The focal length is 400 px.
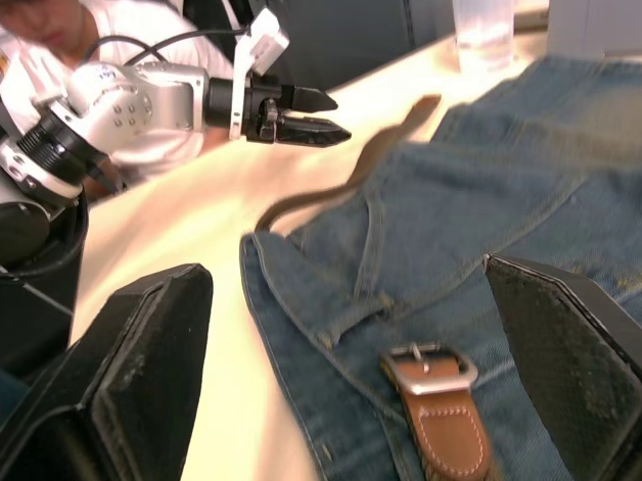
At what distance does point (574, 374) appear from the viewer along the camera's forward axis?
6.8cm

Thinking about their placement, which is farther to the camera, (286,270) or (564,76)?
(564,76)

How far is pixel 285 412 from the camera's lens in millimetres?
232

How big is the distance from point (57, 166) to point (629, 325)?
0.370 m

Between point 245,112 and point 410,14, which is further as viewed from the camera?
point 410,14

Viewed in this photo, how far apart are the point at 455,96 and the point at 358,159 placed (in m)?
0.165

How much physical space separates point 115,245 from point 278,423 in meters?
0.348

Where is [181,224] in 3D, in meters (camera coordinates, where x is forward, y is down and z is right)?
(0.467, -0.019, -0.161)

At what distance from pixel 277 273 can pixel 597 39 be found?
0.456 meters

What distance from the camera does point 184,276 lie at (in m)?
0.082

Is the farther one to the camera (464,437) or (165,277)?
(464,437)

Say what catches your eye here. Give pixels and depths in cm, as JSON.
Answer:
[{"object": "buckle", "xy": [430, 367], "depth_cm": 19.3}, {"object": "person", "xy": [57, 26], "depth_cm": 72.6}]

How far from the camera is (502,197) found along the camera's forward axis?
11.77 inches

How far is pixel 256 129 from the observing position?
374mm

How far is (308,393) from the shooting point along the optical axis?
22.1 cm

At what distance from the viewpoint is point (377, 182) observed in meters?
0.365

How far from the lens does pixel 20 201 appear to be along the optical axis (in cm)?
31.2

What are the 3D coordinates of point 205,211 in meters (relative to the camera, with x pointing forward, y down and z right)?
(0.467, -0.033, -0.133)
